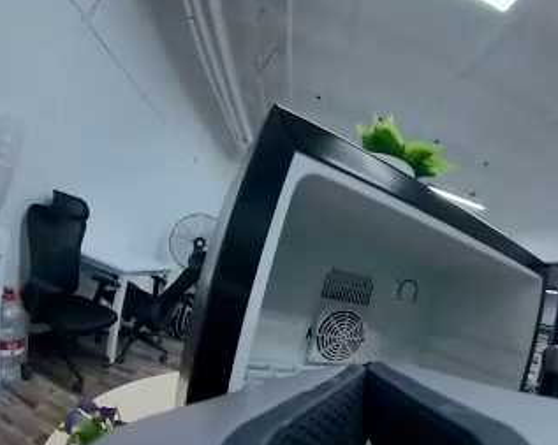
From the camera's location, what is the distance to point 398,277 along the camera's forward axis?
0.41 m

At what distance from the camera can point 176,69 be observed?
2.67 metres

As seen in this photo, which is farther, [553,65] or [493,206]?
[493,206]

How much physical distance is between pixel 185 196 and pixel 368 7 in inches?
126.09

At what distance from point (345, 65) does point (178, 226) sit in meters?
3.02

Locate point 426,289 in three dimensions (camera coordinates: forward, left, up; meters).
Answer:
(0.423, -0.265, -0.124)

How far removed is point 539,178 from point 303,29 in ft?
14.50

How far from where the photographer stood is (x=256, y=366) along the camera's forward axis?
34.2 centimetres

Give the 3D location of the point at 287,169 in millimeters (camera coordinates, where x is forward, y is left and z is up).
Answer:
(153, -4, 30)

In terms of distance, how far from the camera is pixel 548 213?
321.5cm

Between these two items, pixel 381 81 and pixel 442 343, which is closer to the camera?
pixel 442 343

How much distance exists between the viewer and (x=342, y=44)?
288.7 centimetres

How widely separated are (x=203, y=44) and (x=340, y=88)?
2.14m

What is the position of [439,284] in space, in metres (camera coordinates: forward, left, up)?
(0.415, -0.287, -0.114)

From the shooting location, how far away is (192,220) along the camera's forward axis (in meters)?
3.64

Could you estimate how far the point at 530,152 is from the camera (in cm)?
289.4

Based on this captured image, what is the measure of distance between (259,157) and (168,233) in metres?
3.72

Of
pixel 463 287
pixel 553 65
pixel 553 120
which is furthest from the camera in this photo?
pixel 553 120

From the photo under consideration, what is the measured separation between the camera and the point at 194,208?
4.21 metres

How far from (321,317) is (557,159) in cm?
481.7

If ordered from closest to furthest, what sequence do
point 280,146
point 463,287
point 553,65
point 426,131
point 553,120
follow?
point 280,146 < point 463,287 < point 553,65 < point 553,120 < point 426,131

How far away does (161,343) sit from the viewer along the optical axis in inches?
97.12

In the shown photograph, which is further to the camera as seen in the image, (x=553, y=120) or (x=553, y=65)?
(x=553, y=120)
